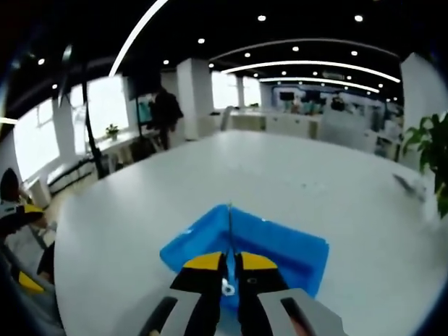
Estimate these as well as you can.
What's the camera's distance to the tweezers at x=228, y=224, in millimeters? About 229 mm.
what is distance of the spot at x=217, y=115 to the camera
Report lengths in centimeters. About 372.5 cm.
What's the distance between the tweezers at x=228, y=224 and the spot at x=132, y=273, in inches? About 7.1 in.
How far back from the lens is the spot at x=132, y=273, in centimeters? About 16.6 cm.
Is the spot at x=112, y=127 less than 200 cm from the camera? No.
